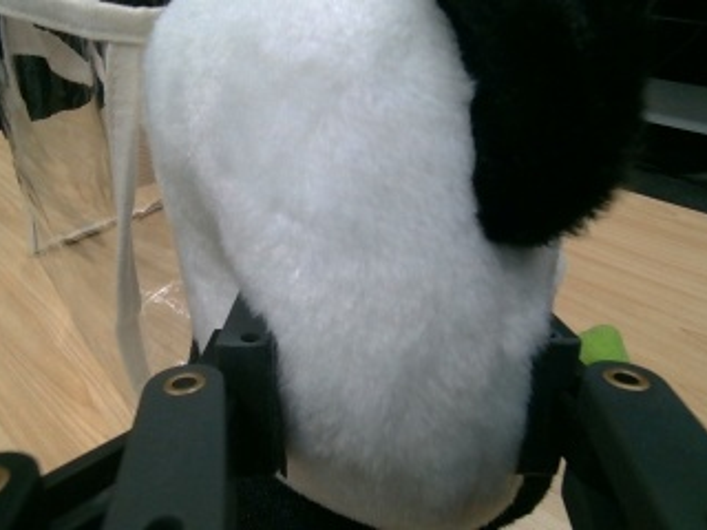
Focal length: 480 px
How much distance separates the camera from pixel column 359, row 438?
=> Roughly 7.3 cm
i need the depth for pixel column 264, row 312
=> Roughly 7.7 cm
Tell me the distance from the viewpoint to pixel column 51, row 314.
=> Roughly 32.4 cm
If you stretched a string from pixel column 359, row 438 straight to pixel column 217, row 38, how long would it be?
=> Roughly 6.8 cm
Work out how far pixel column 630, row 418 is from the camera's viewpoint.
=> Roughly 6.2 cm
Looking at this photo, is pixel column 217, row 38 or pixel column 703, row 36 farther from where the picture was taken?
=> Pixel column 703, row 36
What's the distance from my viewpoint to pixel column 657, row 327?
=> Roughly 33.9 cm
